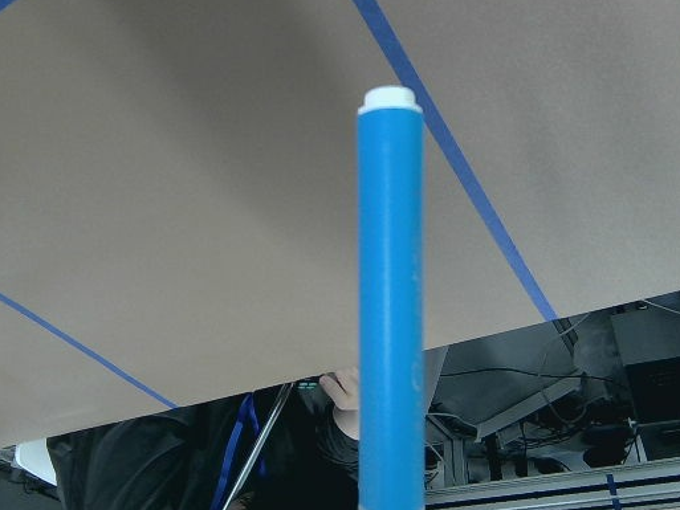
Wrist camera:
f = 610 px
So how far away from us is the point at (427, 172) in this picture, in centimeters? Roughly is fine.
39 cm.
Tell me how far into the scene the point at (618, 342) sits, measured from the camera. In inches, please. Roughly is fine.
60 in.
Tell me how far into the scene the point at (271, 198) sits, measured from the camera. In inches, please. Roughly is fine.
16 in.
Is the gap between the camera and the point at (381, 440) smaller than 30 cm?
Yep.
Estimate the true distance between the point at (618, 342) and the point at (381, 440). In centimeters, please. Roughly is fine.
157 cm.
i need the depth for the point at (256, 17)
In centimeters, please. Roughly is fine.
31 cm.
